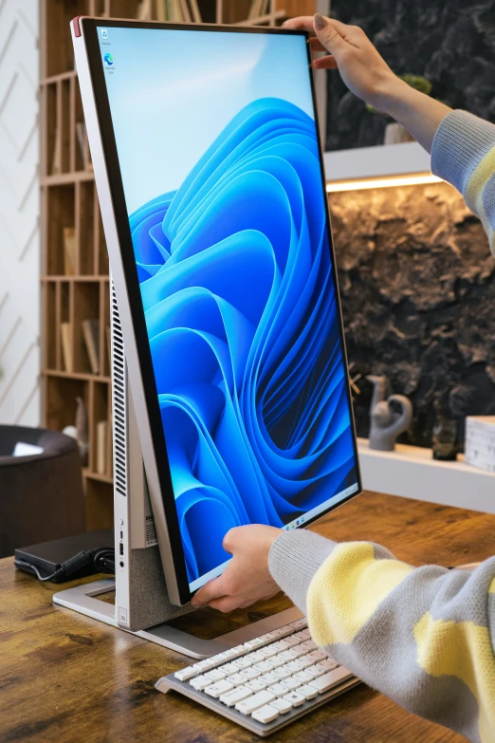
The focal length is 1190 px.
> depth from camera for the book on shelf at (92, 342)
about 14.0 feet
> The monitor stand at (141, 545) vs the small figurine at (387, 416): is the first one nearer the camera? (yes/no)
yes
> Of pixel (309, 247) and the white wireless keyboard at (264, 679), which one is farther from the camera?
pixel (309, 247)
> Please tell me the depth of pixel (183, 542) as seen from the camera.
about 4.1 feet
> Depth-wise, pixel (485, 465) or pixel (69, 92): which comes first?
pixel (485, 465)
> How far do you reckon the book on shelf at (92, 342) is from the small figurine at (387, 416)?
about 4.7 feet
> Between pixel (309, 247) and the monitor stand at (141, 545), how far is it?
about 1.5 feet
